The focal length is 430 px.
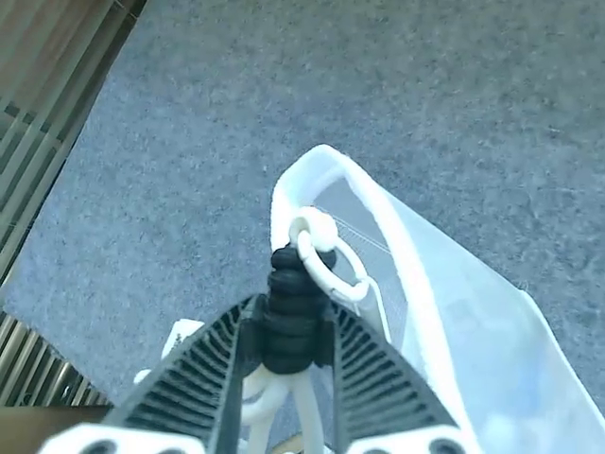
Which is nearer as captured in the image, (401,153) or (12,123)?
(401,153)

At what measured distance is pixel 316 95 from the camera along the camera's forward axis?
0.405m

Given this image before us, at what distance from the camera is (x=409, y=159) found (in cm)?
34.9

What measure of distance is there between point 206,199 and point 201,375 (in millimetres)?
357

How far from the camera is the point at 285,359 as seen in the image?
119 mm

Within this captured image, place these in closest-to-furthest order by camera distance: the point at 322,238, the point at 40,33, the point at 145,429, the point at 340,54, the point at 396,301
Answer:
the point at 145,429 → the point at 322,238 → the point at 396,301 → the point at 340,54 → the point at 40,33

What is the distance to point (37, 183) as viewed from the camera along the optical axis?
0.587 m

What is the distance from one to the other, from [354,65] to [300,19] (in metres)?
0.091

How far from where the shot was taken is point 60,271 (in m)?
0.506

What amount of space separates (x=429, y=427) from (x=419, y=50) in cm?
35.3

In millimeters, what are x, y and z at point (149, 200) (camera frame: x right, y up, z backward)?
(-180, 29, -469)

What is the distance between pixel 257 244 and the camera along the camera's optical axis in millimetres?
395

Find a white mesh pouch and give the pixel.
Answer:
(454, 285)

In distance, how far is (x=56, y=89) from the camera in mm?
575

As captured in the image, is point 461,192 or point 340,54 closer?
point 461,192

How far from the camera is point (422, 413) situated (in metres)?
0.083

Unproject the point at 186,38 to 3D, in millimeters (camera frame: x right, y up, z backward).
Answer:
(-149, 223, -504)

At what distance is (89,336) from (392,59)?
417 mm
